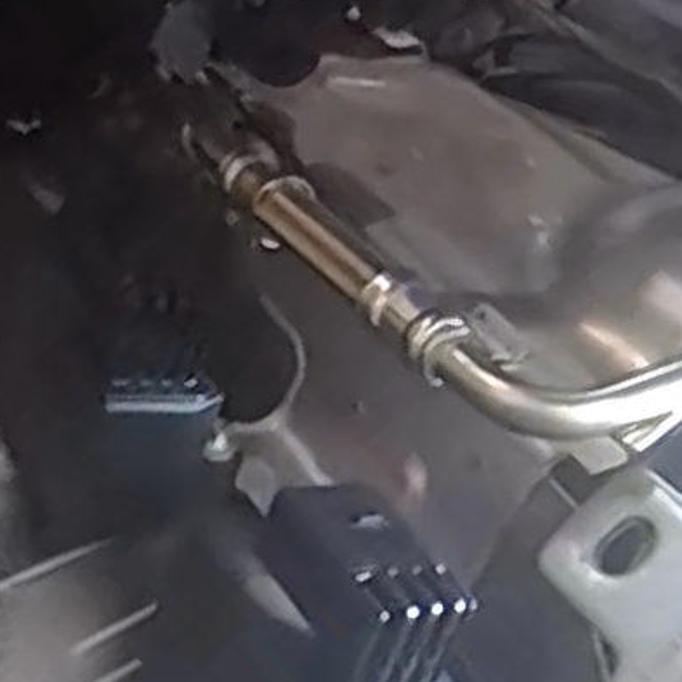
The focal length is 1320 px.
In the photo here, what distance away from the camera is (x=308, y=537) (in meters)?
0.209

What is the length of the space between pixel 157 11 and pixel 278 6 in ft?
0.174

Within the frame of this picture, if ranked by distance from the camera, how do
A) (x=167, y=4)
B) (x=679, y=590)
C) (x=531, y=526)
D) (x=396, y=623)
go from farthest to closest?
(x=167, y=4)
(x=531, y=526)
(x=679, y=590)
(x=396, y=623)

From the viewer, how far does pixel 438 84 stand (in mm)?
365

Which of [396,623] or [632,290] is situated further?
[632,290]

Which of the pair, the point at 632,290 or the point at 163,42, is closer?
the point at 632,290

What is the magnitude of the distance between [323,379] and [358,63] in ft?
0.336

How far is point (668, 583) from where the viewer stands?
0.238 metres

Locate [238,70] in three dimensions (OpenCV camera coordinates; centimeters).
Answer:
(-3.1, -8.2, 40.3)

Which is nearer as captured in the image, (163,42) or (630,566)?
(630,566)

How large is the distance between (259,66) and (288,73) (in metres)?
0.011

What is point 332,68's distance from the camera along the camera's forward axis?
386 millimetres

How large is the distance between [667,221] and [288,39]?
13.2 centimetres

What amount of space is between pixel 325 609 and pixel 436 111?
196mm

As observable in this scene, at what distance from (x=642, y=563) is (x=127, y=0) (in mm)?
208

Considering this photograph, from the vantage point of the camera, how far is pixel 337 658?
202 millimetres

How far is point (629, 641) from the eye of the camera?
235 mm

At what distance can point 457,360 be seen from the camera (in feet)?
0.829

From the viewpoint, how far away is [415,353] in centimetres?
25.9

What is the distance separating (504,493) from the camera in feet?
0.942

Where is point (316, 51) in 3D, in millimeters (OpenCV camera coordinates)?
(-7, -85, 389)

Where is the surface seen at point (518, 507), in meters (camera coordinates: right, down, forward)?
(0.039, 0.036, 0.284)

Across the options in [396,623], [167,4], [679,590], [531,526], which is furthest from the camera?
[167,4]
